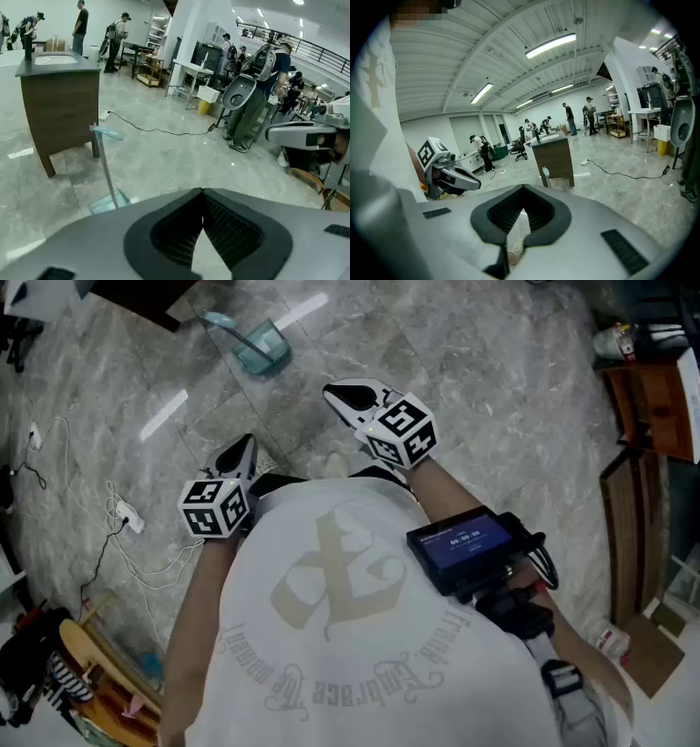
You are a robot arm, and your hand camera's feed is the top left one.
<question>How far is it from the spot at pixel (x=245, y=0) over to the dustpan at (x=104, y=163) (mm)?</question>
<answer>approx. 5952 mm</answer>
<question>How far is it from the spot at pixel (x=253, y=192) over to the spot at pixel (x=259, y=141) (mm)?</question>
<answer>approx. 1203 mm</answer>
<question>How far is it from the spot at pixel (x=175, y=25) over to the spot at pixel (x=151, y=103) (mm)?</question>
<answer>approx. 2203 mm</answer>
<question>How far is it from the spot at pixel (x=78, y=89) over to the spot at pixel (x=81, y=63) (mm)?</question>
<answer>approx. 197 mm</answer>
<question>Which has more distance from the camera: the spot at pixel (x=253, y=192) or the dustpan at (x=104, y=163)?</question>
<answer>the spot at pixel (x=253, y=192)</answer>
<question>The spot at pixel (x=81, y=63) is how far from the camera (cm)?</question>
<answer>approx. 75.2 cm</answer>
